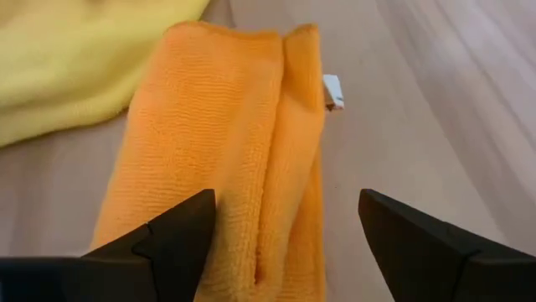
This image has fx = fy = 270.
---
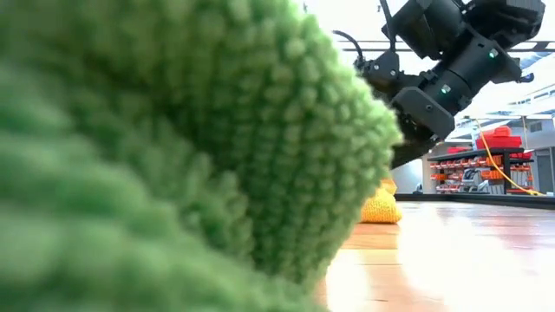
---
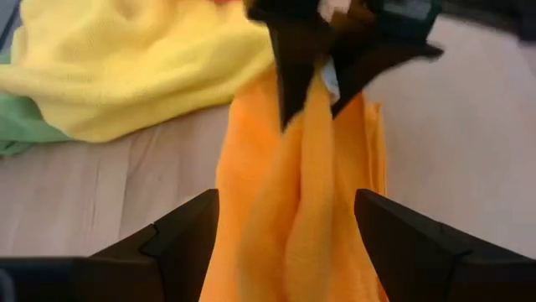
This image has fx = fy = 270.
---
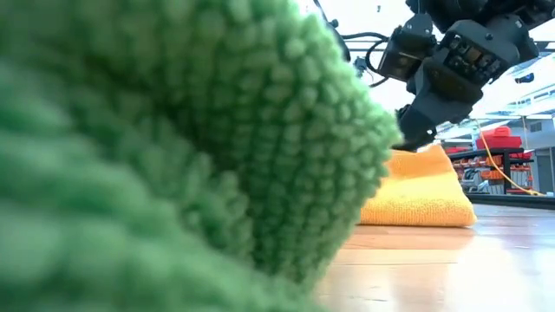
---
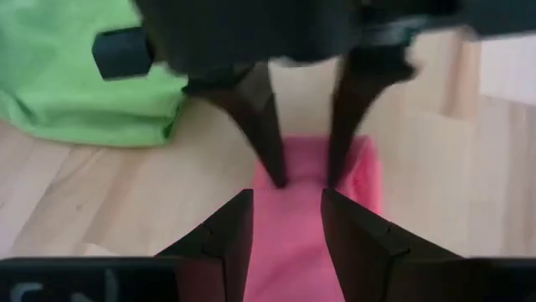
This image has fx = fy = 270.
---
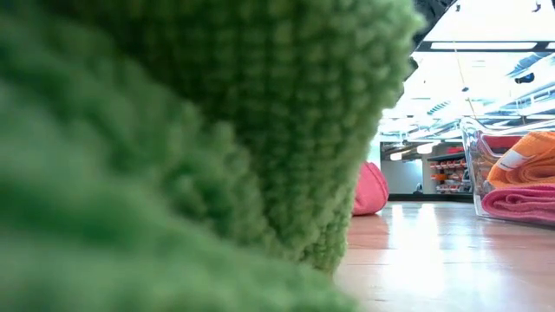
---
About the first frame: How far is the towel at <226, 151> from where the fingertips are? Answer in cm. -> 3.9
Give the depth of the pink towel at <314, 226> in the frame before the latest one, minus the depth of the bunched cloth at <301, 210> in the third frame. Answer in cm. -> 5.7
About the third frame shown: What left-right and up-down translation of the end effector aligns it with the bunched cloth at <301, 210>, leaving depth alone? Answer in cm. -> 0.4 right; 0.5 down
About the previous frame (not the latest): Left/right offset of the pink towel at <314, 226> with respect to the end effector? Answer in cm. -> 1.9 right
